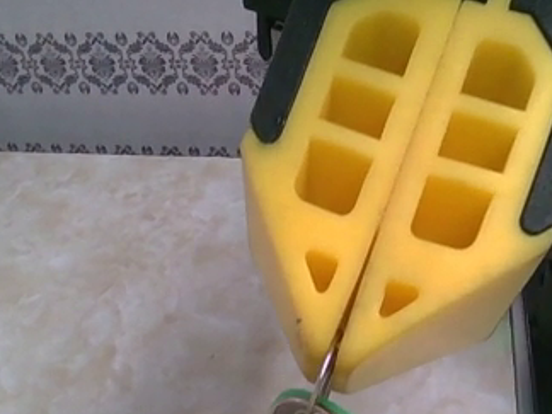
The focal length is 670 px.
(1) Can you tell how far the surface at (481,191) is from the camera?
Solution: 10.2 cm
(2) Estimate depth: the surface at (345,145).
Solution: 10.7 cm
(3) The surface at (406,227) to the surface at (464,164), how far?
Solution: 1.3 cm
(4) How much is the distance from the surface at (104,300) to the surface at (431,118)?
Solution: 47.2 cm
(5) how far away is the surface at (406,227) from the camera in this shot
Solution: 10.2 cm
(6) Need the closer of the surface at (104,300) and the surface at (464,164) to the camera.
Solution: The surface at (464,164)
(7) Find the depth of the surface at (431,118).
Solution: 10.7 cm
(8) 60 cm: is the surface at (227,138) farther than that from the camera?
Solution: Yes
